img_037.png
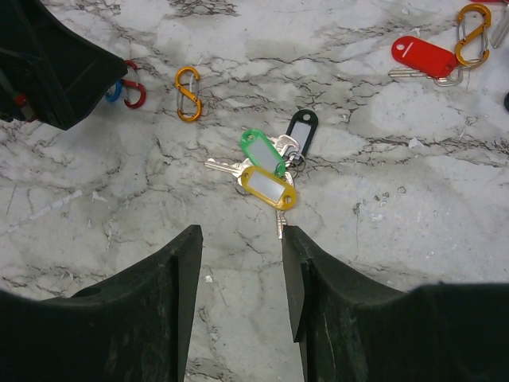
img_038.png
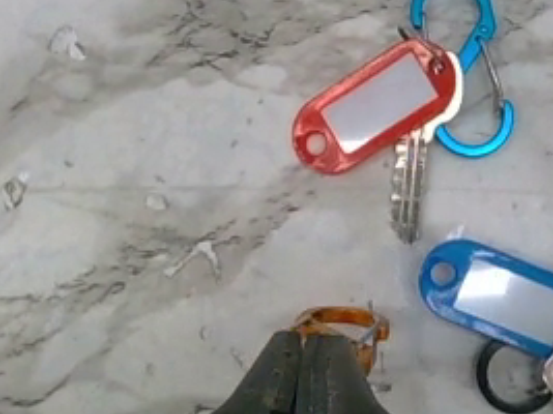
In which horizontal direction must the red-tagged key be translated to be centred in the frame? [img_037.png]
Left.
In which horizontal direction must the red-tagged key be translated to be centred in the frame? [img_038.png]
Left.
